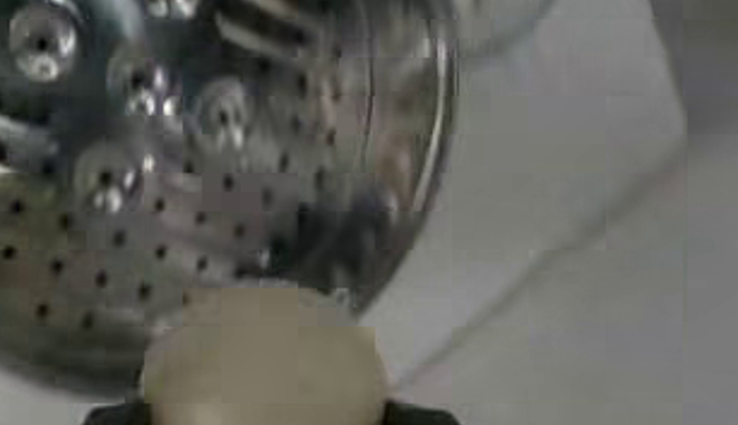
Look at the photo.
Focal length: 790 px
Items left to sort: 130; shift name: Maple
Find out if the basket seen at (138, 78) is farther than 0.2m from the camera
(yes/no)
yes
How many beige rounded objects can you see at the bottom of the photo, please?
Just one
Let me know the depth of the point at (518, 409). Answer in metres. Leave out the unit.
0.672
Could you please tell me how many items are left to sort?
130 items
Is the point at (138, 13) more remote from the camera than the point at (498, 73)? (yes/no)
no
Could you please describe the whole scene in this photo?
A shiny, perforated piece of metal cookware fills the upper left, and a pale beige rounded object sits at the bottom edge between two dark gripper parts. The background is a plain whitish-grey surface with a soft darker line running across it. The picture is rather blurry.
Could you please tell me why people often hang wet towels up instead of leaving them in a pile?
Hanging them lets air move around them so they dry faster and don't start to smell musty.
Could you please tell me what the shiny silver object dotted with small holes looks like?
A metal steamer or strainer
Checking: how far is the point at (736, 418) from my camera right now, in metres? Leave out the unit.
0.595
